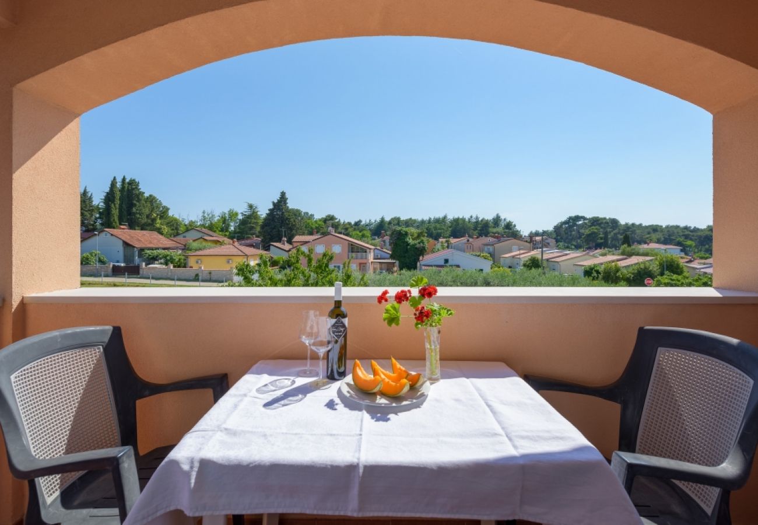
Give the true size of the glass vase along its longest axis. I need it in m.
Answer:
roughly 0.18 meters
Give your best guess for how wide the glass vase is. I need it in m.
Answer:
roughly 0.04 meters
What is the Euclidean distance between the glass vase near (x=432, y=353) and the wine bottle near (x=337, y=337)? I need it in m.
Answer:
roughly 0.31 meters
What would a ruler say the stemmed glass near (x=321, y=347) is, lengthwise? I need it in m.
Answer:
roughly 0.22 meters
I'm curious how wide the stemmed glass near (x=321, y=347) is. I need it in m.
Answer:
roughly 0.06 meters
